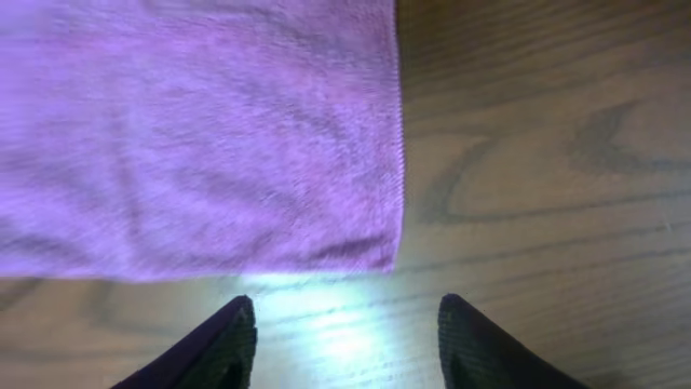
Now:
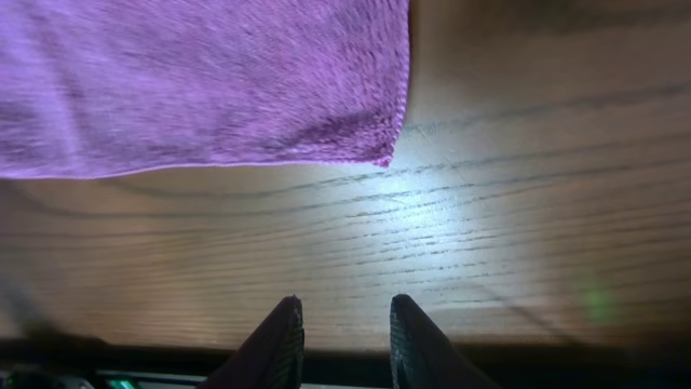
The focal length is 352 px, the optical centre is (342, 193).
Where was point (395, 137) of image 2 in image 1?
[392, 255]
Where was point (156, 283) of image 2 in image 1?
out of view
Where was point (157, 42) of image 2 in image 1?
[220, 182]
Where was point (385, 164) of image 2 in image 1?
[385, 274]
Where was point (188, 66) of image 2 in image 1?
[241, 200]
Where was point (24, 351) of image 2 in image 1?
out of view
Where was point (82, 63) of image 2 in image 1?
[147, 191]
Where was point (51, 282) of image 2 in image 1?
out of view
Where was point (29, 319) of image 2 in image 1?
out of view
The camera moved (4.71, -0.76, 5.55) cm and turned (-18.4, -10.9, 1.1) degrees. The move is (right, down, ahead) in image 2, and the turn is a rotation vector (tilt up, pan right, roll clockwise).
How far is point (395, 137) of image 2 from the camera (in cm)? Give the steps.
In image 1: (392, 255)
Lens distortion: small
With the camera's turn undone = (392, 255) rotated by (18.4, 10.9, -1.1) degrees = (463, 139)
Disparity in x = 463 - 395 = 68 px
Pixels from centre = 463 - 342 = 121 px
Depth = (focal length * move right - pixels from centre * move ahead) / disparity = (352 * 4.71 - 121 * 5.55) / 68 = (1657.92 - 671.55) / 68 = 986.37 / 68 = 14.5 cm
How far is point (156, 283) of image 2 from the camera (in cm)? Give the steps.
In image 1: out of view, so can't triangulate
Depth by eye: about 24.9 cm
